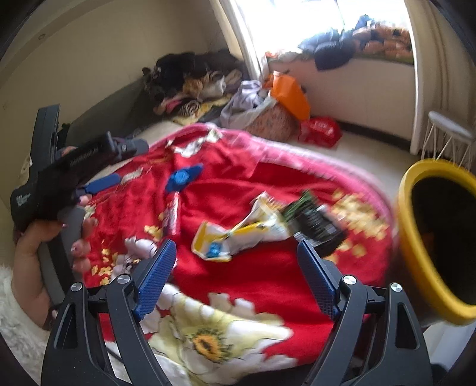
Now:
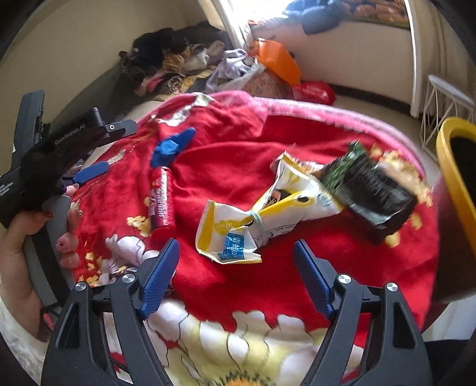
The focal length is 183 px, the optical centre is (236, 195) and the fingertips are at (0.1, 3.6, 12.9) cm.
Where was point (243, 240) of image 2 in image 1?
[220, 247]
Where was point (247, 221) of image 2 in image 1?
[224, 236]
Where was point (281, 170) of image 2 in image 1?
[256, 206]
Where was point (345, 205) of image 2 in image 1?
[293, 233]
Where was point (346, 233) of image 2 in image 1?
[291, 252]
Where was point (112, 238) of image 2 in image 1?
[131, 239]
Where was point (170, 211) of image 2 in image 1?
[178, 225]
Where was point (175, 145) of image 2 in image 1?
[187, 176]
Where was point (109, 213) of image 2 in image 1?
[128, 220]
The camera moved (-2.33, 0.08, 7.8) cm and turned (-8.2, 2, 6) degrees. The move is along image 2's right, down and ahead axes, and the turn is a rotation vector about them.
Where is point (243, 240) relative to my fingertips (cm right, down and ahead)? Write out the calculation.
Same point in image 1: (220, 247)
Lens distortion: small
Corrected for the turn = (220, 247) rotated by (8.2, -2, -6) degrees = (218, 221)
Parallax in x = 218 - 243 = -25 px
Pixels from centre = 218 - 236 = -18 px
Depth = (focal length × move right - pixels from centre × move ahead) / parallax = (183 × (-2.33) - (-18) × 7.8) / (-25) = (-426.39 - (-140.4)) / (-25) = -285.99 / (-25) = 11.4 cm
Right of the camera = (x - centre x) × depth / focal length = (243 - 236) × 11.4 / 183 = 0.4 cm
Down from the camera = (y - centre y) × depth / focal length = (240 - 195) × 11.4 / 183 = 2.8 cm
From the fingertips = (right, down, depth) - fingertips = (0.4, 2.8, 11.4) - (0.1, 3.6, 12.9) = (0.3, -0.8, -1.5) cm
Is that point where the fingertips would close? maybe
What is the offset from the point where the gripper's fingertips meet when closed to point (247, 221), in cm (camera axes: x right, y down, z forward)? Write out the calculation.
Same point in image 1: (224, 236)
Lens distortion: small
Corrected for the turn = (224, 236) rotated by (8.2, -2, -6) degrees = (221, 211)
Parallax in x = 221 - 247 = -26 px
Pixels from centre = 221 - 236 = -15 px
Depth = (focal length × move right - pixels from centre × move ahead) / parallax = (183 × (-2.33) - (-15) × 7.8) / (-26) = (-426.39 - (-117)) / (-26) = -309.39 / (-26) = 11.9 cm
Right of the camera = (x - centre x) × depth / focal length = (247 - 236) × 11.9 / 183 = 0.7 cm
Down from the camera = (y - centre y) × depth / focal length = (221 - 195) × 11.9 / 183 = 1.7 cm
From the fingertips = (right, down, depth) - fingertips = (0.7, 1.7, 11.9) - (0.1, 3.6, 12.9) = (0.6, -1.9, -1.0) cm
Is that point where the fingertips would close? no
